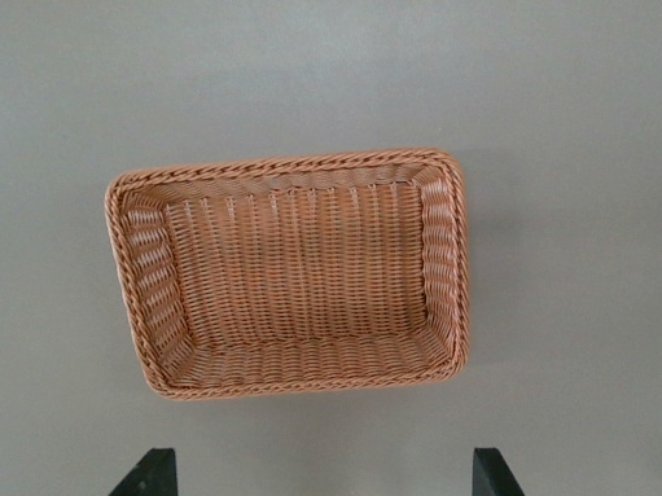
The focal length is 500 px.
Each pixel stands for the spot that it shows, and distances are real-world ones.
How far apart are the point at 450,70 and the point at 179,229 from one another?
0.326m

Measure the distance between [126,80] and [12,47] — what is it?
111mm

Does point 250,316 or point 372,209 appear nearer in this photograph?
point 372,209

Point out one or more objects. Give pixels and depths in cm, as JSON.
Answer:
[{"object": "brown basket", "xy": [283, 167], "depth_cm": 47.5}]

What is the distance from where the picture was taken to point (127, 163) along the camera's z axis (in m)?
0.535

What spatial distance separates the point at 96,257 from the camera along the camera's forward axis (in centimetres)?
56.0

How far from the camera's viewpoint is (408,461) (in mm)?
606

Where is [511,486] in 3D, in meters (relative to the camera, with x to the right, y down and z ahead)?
(0.045, 0.060, 0.120)

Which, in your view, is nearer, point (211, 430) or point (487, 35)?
point (487, 35)

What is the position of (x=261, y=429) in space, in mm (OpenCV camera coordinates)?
(-84, 220, 603)

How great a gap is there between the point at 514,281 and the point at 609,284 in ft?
0.355

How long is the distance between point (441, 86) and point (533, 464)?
1.529ft

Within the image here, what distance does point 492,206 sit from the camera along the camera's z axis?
1.740 feet

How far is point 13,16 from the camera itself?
50.6 cm

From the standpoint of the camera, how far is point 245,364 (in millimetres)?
557

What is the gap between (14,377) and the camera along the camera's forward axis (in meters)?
0.597

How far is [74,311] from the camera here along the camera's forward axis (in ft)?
1.888
